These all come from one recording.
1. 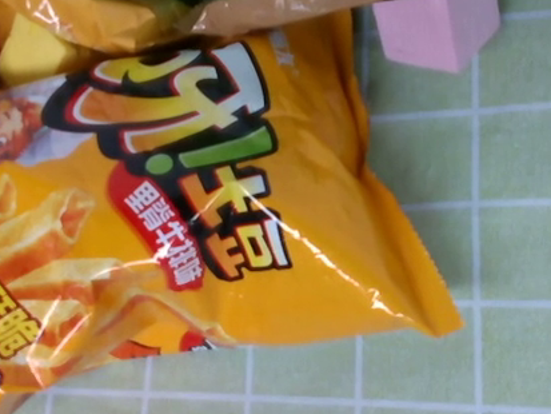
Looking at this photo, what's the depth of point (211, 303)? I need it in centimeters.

29.6

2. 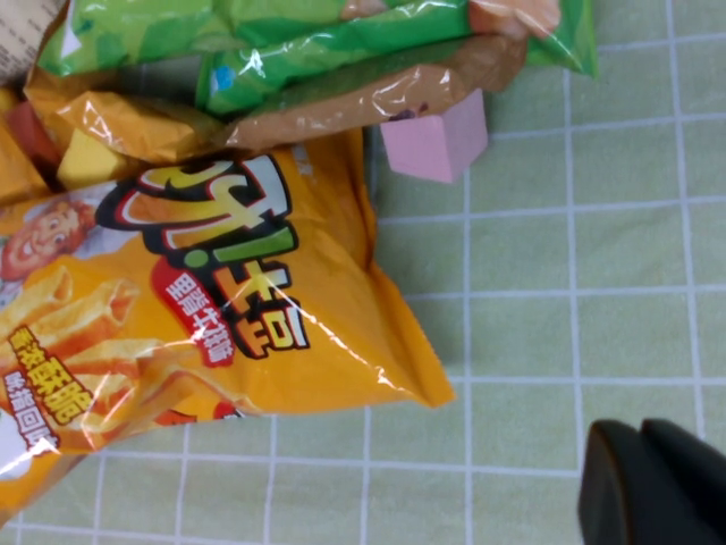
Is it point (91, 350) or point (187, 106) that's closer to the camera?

point (91, 350)

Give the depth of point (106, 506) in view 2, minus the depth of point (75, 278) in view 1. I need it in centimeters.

7.1

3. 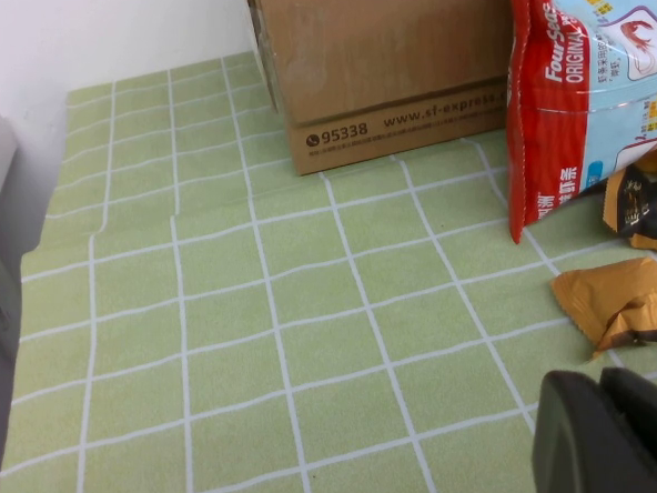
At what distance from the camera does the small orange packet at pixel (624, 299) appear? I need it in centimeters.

28.8

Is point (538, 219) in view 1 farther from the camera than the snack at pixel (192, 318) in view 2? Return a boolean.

true

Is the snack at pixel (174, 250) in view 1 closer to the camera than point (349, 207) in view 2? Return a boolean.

true

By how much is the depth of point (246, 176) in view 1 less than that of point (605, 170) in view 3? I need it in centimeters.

5.8

